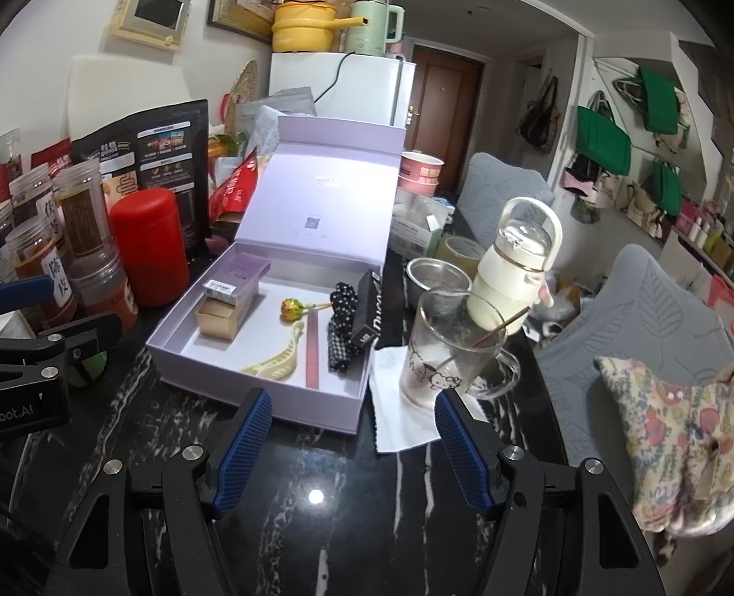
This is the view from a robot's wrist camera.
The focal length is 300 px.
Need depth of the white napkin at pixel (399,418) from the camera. 28.1 centimeters.
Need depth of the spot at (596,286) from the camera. 149.6 centimeters.
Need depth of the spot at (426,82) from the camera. 295.5 centimeters.
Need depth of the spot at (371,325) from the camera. 28.1 centimeters.
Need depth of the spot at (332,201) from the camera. 43.1 centimeters.
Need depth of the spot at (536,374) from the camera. 35.9 centimeters.
